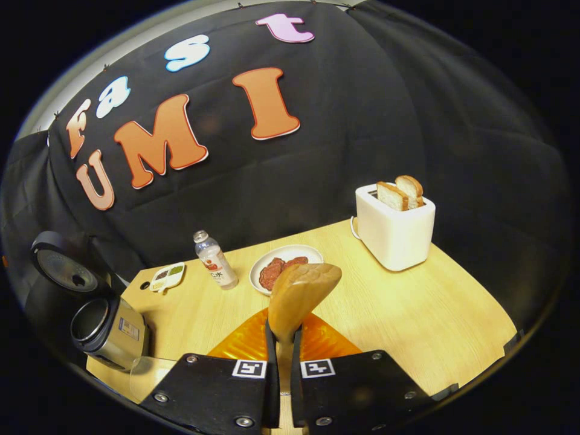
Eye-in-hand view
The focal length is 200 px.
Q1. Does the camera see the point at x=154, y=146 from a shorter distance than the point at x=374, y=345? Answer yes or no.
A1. no

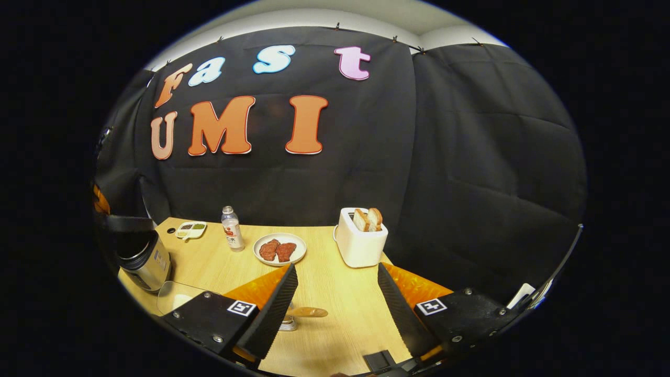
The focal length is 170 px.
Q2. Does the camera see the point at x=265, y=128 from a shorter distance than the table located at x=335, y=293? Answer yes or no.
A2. no

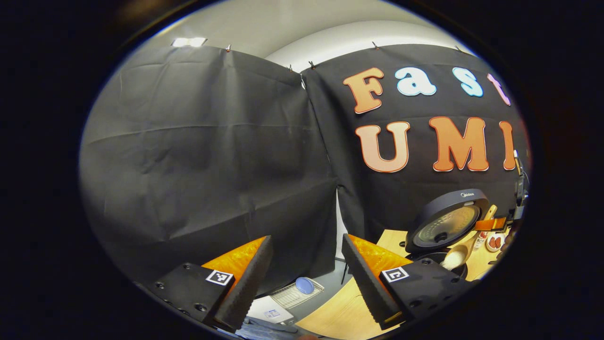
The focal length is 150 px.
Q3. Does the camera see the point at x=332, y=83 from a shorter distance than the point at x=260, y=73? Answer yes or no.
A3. no

